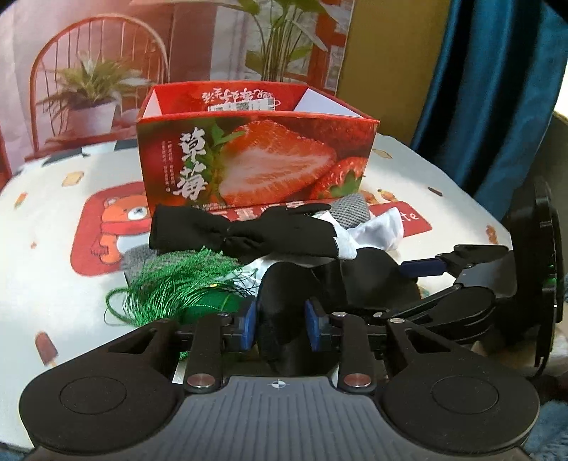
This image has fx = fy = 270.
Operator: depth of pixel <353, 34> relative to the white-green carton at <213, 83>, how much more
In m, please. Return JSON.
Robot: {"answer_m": null}
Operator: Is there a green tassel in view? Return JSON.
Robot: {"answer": true}
